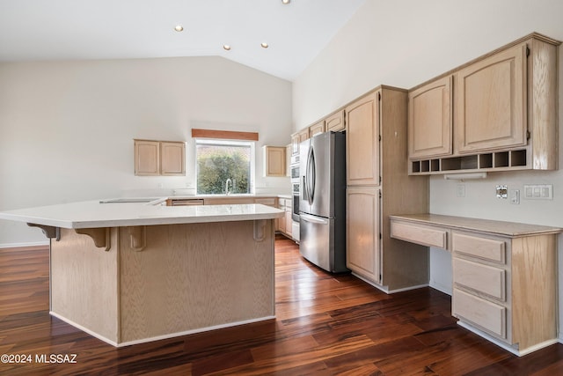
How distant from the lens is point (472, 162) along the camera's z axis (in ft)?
7.55

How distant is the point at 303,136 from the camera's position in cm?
418

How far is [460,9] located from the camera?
92.4 inches

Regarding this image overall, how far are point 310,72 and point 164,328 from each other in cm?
508

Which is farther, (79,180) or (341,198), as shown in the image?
(79,180)

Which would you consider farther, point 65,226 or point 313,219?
point 313,219

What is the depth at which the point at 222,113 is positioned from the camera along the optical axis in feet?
18.7

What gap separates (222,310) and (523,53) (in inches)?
107

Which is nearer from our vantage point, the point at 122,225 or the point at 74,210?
the point at 122,225

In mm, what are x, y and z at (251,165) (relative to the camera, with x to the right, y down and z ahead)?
(-701, -529, 5980)

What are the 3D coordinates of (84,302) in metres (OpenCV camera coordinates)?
(-1.47, 0.86, 1.94)

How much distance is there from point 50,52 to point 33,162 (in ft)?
6.33

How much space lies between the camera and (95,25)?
387 cm

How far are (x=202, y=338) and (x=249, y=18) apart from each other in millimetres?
4343

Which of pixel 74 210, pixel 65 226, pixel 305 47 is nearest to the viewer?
pixel 65 226

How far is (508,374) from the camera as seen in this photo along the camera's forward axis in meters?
1.48

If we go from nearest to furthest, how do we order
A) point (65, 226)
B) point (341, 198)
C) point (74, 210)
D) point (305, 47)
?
point (65, 226)
point (74, 210)
point (341, 198)
point (305, 47)

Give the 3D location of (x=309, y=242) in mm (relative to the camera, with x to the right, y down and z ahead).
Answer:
(384, 757, 3590)

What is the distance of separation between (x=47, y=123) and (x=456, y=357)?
6540 millimetres

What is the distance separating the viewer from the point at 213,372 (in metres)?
1.52

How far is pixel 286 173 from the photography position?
5910 millimetres

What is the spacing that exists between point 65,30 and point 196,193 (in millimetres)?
3317

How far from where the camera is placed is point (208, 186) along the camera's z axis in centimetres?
571
